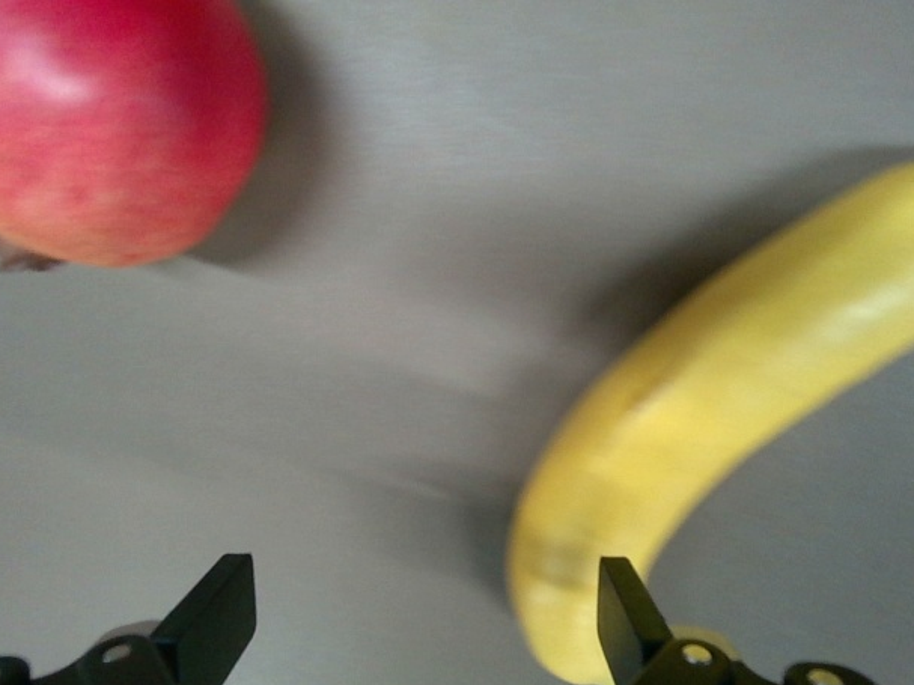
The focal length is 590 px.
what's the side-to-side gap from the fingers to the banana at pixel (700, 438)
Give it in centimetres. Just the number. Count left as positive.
-6.8

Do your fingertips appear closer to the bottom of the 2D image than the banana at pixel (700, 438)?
yes

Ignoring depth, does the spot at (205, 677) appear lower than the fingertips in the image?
yes

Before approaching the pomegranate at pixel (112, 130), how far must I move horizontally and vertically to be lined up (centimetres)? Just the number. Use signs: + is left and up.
[+5.7, +11.2]

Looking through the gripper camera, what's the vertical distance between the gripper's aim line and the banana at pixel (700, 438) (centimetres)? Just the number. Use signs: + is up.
+4.7

